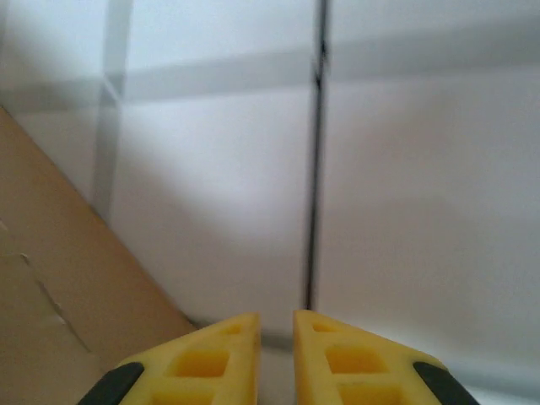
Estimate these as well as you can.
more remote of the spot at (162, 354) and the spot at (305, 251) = spot at (305, 251)
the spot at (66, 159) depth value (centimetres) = 16.4
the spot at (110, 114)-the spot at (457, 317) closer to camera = spot at (457, 317)
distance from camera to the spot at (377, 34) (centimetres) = 11.4
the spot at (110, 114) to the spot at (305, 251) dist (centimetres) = 11.2
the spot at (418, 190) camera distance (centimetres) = 10.5
